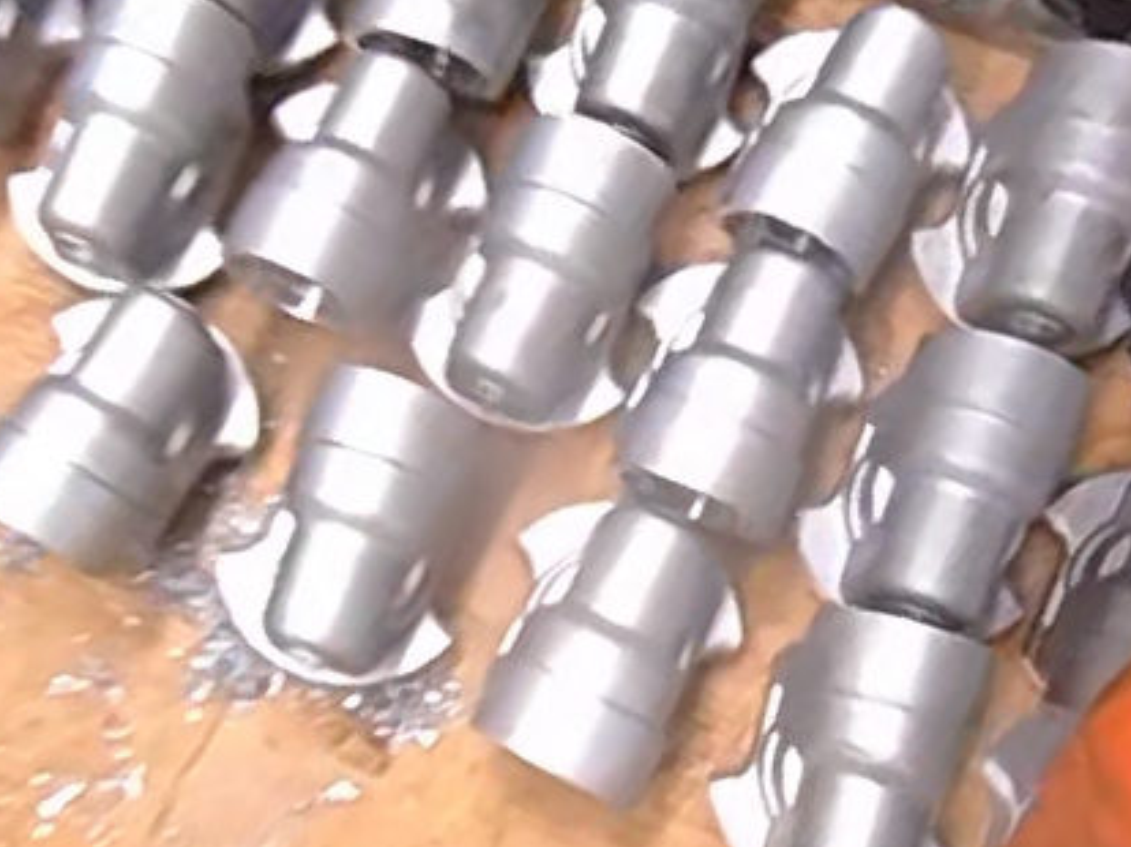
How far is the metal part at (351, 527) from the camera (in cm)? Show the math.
Edge pixels: (451, 400), (285, 674)
Actual size ≈ 13.6 cm
Apparent size = sqrt((451 - 285)^2 + (674 - 400)^2) = 320 px
Focal length ≈ 1600 px
Depth = focal length * actual size / apparent size = 1600 * 13.6 / 320 = 68.0 cm
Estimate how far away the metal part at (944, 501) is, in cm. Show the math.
Edge pixels: (1017, 338), (881, 611)
Actual size ≈ 12.8 cm
Apparent size = sqrt((1017 - 881)^2 + (611 - 338)^2) = 305 px
Depth = focal length * actual size / apparent size = 1600 * 12.8 / 305 = 67.1 cm
